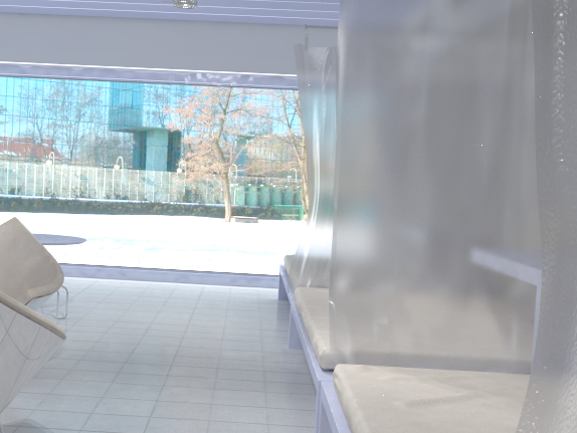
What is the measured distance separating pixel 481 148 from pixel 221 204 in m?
6.89

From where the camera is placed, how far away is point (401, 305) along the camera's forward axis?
10.9ft

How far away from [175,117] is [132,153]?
2.09ft

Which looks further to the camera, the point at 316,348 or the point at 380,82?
the point at 316,348

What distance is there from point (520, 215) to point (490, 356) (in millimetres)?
529

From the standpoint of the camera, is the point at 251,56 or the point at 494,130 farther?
the point at 251,56

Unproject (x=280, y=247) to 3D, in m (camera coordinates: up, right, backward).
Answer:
(-0.35, -0.09, -10.11)

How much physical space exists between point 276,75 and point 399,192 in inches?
207

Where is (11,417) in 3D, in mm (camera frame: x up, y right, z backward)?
(-830, -1141, -3582)

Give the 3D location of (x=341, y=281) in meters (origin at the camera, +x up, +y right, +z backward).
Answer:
(-0.24, 0.19, -3.32)

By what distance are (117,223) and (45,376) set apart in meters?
5.77

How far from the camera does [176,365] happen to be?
480 centimetres

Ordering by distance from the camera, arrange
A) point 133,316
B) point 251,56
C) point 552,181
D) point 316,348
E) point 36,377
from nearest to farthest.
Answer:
1. point 552,181
2. point 316,348
3. point 36,377
4. point 133,316
5. point 251,56

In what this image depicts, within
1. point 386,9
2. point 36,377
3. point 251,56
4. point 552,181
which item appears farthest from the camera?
point 251,56

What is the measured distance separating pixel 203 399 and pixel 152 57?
4.78m

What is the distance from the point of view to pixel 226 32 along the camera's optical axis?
821 cm

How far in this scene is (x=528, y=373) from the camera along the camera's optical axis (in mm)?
3319

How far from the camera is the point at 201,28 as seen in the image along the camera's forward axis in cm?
820

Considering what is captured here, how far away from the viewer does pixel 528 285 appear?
336 centimetres

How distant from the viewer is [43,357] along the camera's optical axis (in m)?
2.81

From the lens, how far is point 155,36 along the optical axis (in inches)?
322

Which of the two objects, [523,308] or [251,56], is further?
[251,56]

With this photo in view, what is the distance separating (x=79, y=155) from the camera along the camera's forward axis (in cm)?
997
